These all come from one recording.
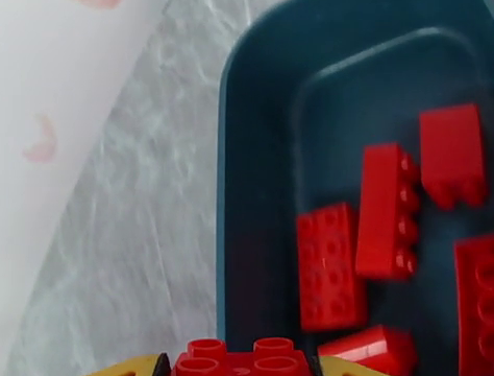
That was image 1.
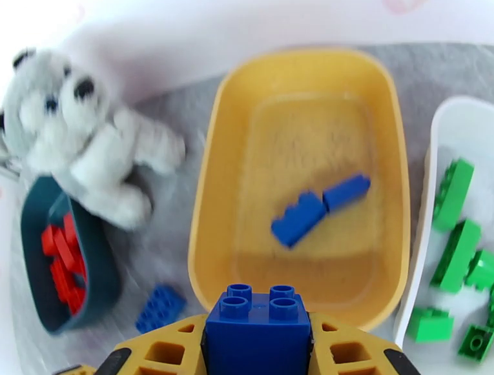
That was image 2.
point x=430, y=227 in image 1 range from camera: 21.7 cm.
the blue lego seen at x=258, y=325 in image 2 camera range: 7.0 cm.
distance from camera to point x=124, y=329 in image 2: 27.7 cm.
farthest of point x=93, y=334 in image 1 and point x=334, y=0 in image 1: Point x=93, y=334 in image 1.
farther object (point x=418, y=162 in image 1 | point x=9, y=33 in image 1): Point x=9, y=33 in image 1.
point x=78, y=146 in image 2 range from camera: 19.9 cm.
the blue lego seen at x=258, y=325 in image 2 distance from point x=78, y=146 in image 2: 21.1 cm.
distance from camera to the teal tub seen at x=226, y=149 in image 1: 24.0 cm.
